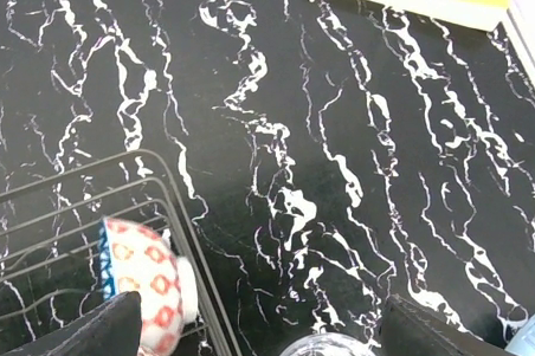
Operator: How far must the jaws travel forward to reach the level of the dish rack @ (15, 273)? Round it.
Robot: 7 inches
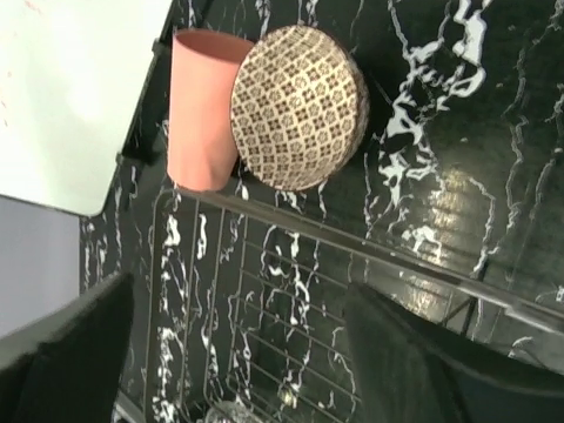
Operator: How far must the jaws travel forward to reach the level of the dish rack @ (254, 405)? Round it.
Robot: 4 inches
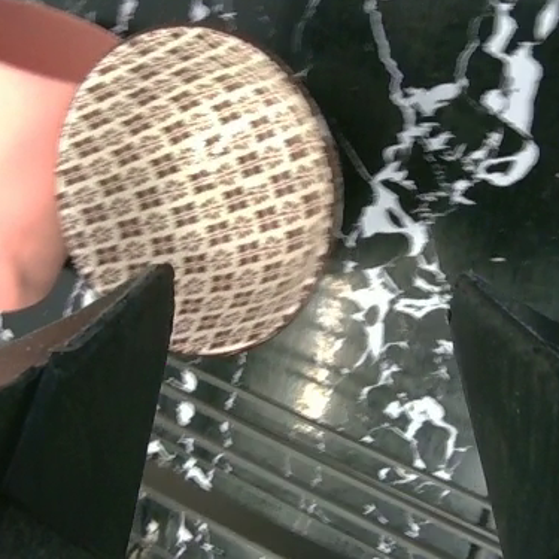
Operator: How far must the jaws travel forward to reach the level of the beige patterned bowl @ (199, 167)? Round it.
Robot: 4 inches
